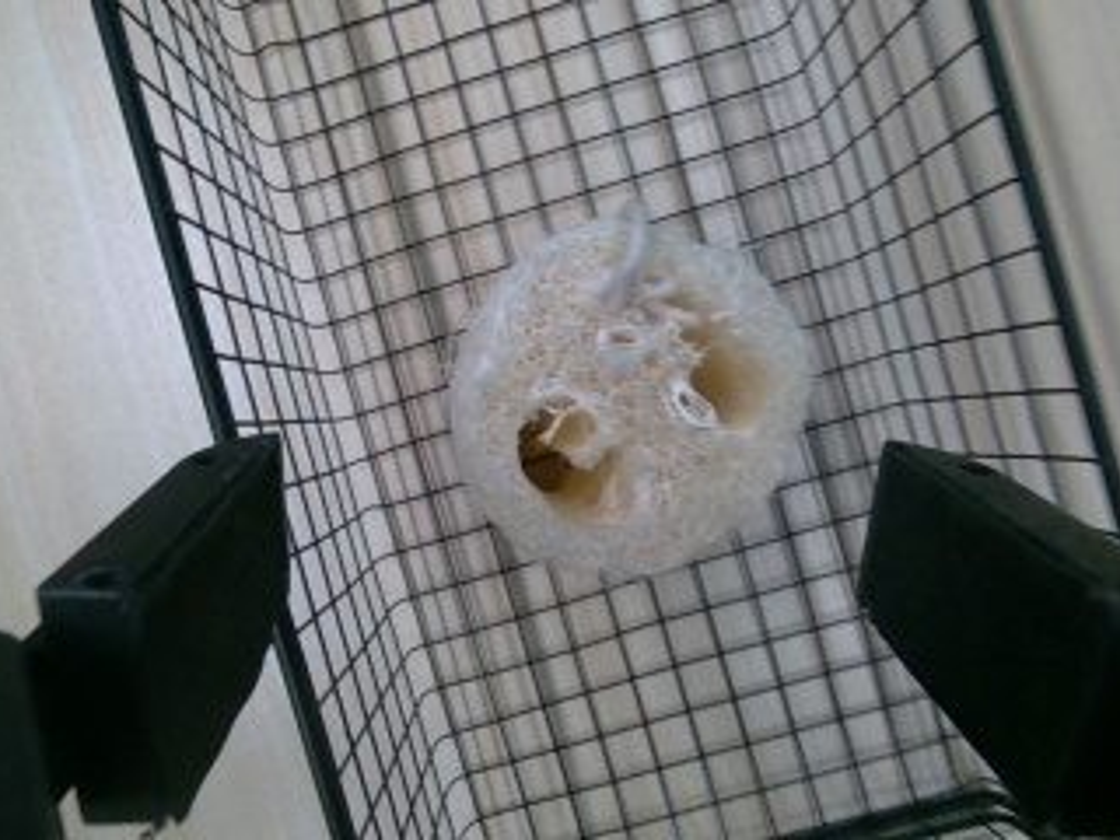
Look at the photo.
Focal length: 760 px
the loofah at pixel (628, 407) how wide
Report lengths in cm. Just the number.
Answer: 6.1
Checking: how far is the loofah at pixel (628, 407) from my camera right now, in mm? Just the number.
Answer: 129
